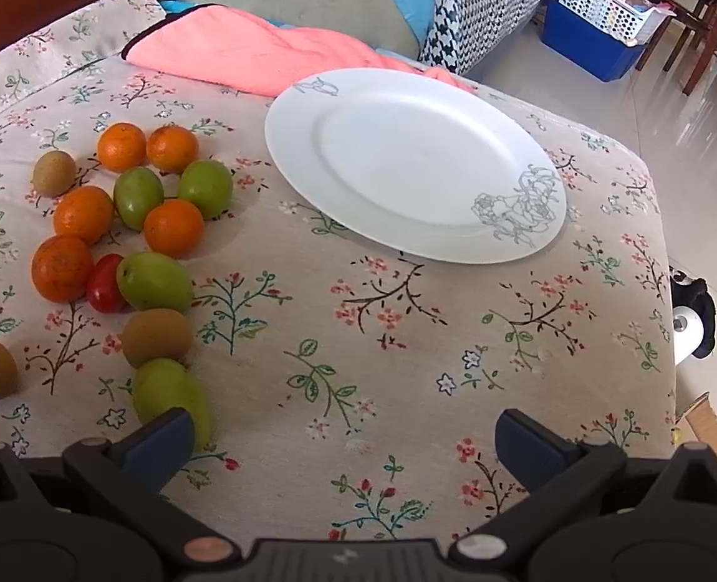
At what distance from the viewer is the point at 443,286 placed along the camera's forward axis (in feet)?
0.783

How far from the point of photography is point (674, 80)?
1.889 m

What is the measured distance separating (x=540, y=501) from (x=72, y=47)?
18.46 inches

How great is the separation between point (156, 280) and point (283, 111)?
0.160m

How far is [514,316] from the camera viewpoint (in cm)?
23.8

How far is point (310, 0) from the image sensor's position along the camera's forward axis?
432mm

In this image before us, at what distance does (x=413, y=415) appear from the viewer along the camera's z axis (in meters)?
0.195

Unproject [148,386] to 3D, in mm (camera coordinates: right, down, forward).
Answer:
(-77, 34, 155)

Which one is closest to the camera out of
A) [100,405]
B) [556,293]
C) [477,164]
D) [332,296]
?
[100,405]

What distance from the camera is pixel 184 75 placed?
325 mm

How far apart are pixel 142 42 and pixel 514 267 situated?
0.330 metres

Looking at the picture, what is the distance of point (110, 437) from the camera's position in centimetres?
16.2

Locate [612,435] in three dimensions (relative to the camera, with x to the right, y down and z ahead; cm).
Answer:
(13.3, 7.4, 20.8)

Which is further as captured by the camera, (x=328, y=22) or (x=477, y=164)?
(x=328, y=22)

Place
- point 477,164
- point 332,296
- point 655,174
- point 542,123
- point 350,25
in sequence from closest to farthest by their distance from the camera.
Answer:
point 332,296
point 477,164
point 542,123
point 350,25
point 655,174

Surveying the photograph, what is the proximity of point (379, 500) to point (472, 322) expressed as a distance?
0.334 ft

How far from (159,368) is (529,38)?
186.7 cm

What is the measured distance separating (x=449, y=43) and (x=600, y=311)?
409 mm

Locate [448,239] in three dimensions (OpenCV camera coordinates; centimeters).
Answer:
(4.9, -2.8, 24.7)

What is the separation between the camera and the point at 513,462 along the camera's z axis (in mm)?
114

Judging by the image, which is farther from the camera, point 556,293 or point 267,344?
point 556,293

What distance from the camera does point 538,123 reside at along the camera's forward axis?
1.281ft

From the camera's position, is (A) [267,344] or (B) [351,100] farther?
(B) [351,100]
